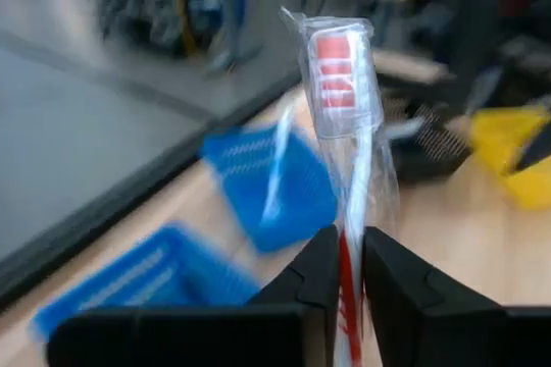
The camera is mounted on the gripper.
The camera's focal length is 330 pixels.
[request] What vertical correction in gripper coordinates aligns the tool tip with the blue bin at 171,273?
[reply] Go 121 mm down.
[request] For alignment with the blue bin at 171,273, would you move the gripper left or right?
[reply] Left, I think.
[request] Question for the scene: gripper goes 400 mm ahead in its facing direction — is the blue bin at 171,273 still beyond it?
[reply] no
